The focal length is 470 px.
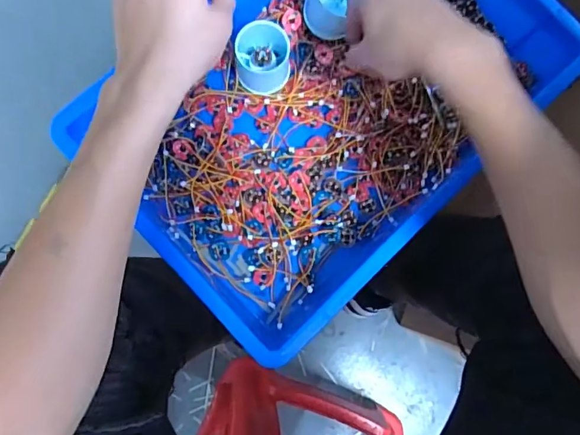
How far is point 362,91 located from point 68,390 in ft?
1.234

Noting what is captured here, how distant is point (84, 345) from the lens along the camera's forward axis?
274mm

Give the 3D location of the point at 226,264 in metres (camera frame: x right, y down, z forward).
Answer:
(-0.063, 0.047, 0.475)

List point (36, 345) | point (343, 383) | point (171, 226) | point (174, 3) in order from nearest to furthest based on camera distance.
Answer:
1. point (36, 345)
2. point (174, 3)
3. point (171, 226)
4. point (343, 383)

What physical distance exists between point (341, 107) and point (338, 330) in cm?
56.1

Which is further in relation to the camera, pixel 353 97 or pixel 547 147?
pixel 353 97

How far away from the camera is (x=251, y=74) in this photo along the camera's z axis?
0.484 metres

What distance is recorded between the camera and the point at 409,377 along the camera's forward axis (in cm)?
92.5

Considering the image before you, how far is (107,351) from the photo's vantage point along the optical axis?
291 millimetres

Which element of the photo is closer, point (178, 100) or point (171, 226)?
point (178, 100)

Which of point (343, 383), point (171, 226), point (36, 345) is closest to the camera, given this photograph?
point (36, 345)

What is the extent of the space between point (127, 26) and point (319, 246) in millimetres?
268

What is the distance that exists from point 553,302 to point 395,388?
0.726m

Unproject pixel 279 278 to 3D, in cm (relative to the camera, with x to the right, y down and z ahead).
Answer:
(-1.0, 6.2, 47.6)

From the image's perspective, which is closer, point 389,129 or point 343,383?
point 389,129

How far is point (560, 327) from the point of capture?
270 millimetres

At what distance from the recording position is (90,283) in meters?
0.275

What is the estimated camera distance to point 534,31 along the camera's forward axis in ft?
1.572

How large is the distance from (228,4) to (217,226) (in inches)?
8.13

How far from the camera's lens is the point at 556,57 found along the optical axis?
470 millimetres

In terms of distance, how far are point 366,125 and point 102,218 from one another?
0.983 feet

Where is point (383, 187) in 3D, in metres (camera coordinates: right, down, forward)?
(0.097, -0.031, 0.487)

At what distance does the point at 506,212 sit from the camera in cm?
29.5
